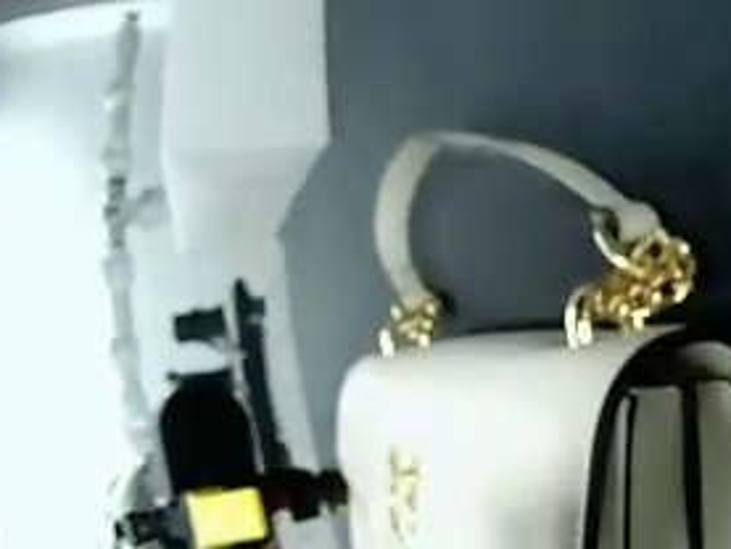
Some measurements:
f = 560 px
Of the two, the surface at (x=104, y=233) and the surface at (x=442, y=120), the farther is the surface at (x=104, y=233).
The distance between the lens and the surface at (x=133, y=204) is 79 inches.
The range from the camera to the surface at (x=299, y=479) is 14 inches.
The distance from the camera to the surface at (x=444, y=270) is 10 inches.
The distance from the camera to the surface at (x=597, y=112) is 6 inches.
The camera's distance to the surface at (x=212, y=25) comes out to 18 inches.
